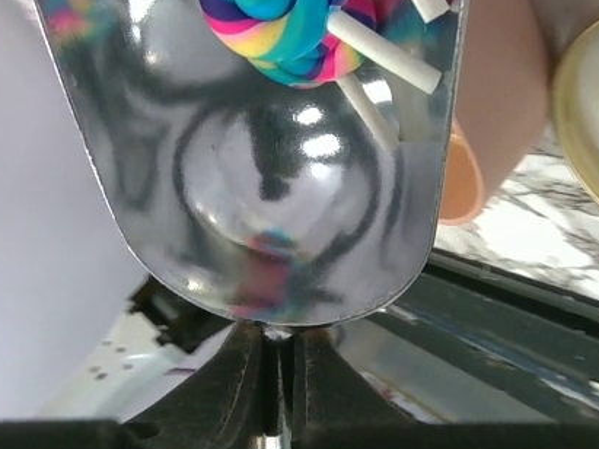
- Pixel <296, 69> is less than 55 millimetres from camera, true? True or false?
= False
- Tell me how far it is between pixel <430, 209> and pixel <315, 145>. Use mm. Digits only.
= 23
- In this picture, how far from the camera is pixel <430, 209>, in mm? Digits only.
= 101
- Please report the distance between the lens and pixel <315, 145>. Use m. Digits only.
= 0.098
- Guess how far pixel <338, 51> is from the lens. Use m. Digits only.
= 0.085
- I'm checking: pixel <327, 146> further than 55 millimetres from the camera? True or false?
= True
